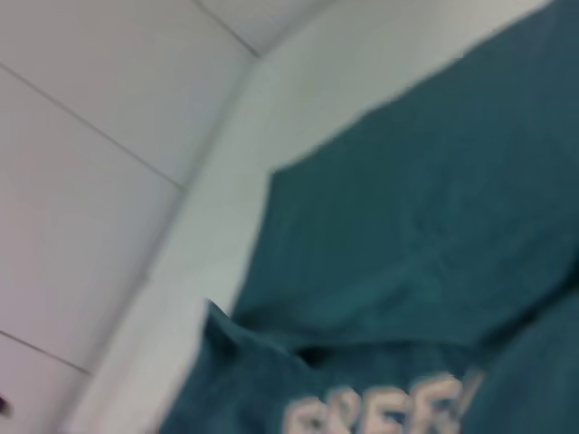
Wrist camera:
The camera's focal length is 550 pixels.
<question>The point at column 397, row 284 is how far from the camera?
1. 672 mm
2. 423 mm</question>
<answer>2. 423 mm</answer>
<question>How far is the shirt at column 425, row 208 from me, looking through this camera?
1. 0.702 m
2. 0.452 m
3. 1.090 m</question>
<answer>2. 0.452 m</answer>
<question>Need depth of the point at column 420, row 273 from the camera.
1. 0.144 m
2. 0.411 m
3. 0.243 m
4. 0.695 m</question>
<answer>2. 0.411 m</answer>
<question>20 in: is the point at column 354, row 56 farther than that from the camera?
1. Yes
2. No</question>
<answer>1. Yes</answer>
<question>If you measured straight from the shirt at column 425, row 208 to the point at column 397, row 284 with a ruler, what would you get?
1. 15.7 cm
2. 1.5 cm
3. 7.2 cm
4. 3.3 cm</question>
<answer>3. 7.2 cm</answer>
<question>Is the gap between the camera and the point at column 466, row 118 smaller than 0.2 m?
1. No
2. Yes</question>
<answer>1. No</answer>
